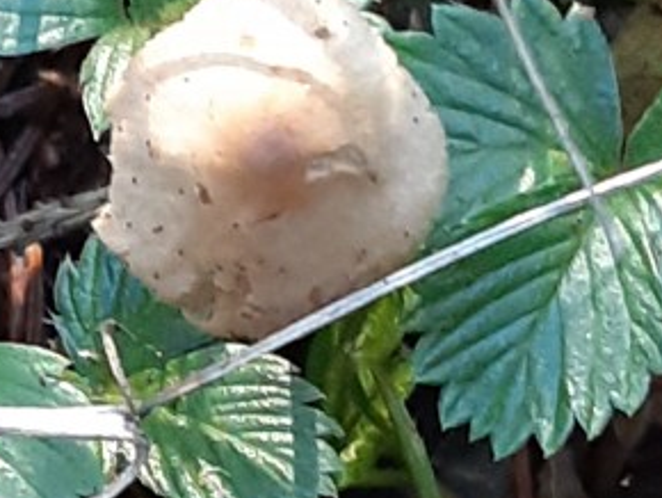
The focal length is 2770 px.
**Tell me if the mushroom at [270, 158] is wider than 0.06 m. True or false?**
false

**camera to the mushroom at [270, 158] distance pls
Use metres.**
The range from the camera to the mushroom at [270, 158] is 0.236 m.

